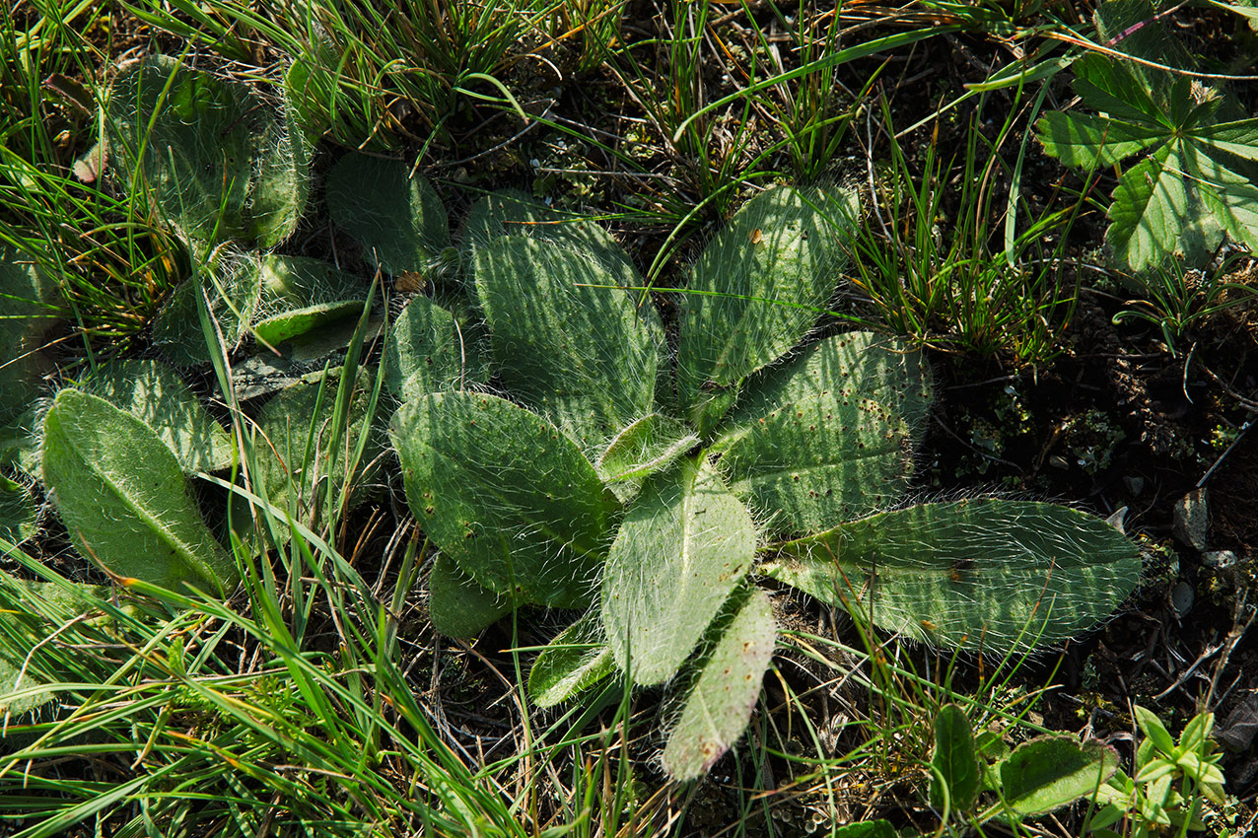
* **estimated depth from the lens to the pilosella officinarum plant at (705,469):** 0.153 m
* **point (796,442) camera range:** 0.151 m
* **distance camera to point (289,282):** 0.166 m
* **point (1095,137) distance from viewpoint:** 0.145 m
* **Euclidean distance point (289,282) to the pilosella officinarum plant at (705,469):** 0.076 m
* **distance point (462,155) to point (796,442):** 0.077 m
